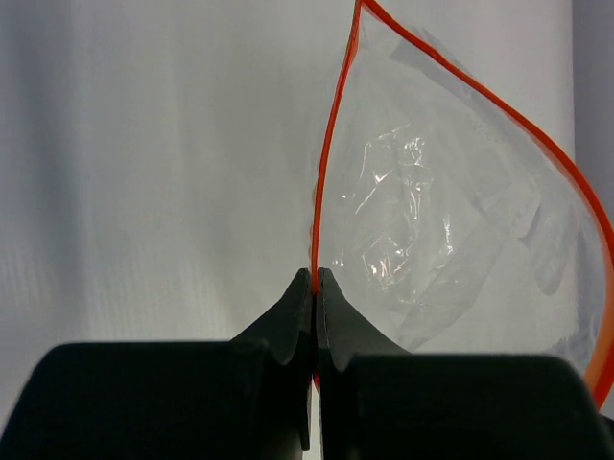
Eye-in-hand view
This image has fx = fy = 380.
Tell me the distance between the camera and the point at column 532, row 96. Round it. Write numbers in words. Forty-nine centimetres
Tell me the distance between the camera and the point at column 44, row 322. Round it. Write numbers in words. Twenty centimetres
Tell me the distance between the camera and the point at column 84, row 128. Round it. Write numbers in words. Twenty-one centimetres
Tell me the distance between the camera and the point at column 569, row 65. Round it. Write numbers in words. Fifty-five centimetres
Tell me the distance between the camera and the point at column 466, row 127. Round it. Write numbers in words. Forty centimetres
